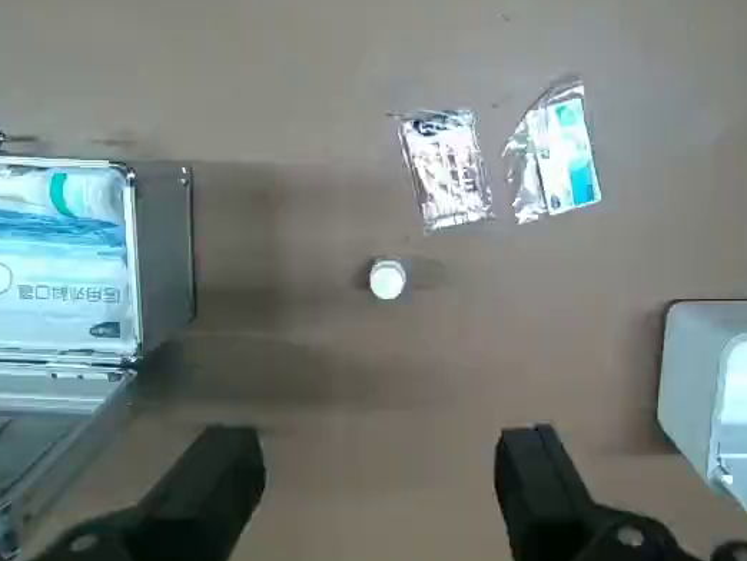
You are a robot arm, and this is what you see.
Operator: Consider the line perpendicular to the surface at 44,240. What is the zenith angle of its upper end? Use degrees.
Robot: 24
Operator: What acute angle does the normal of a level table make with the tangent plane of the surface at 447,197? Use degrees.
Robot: 90
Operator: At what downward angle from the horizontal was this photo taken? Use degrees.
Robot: 76
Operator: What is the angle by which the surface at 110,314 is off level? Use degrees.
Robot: 3
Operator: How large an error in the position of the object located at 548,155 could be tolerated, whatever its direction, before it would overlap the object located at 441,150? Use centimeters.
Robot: 1.8
